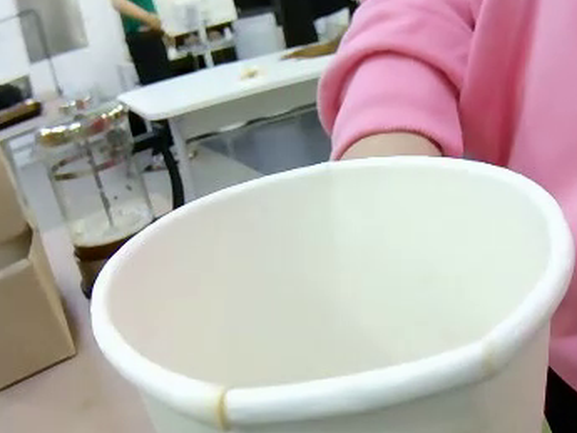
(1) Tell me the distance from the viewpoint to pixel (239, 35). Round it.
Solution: Roughly 469 cm from the viewpoint.
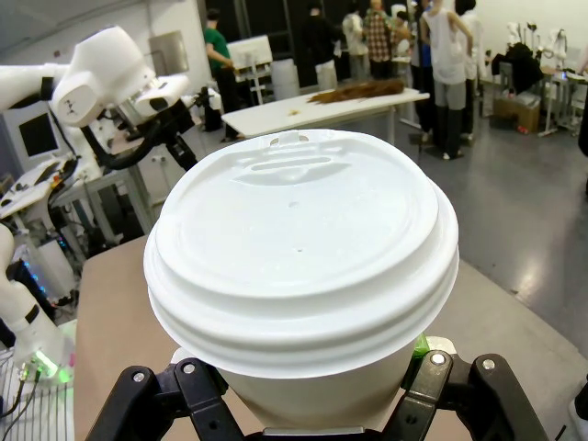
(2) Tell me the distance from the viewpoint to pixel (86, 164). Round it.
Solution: Roughly 183 cm from the viewpoint.
